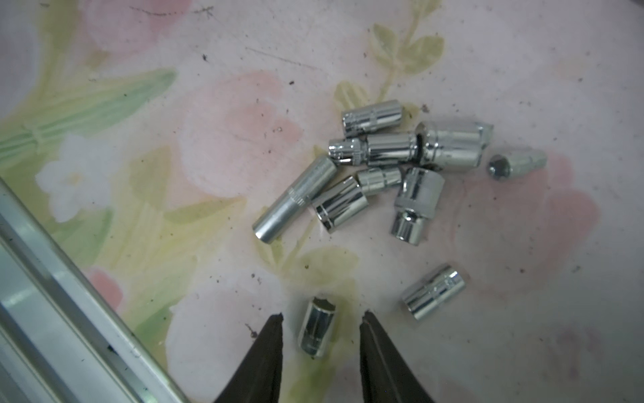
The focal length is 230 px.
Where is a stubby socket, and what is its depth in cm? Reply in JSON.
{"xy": [417, 200], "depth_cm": 9.5}
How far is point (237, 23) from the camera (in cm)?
11.8
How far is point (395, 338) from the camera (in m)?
0.106
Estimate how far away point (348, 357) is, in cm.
10.6
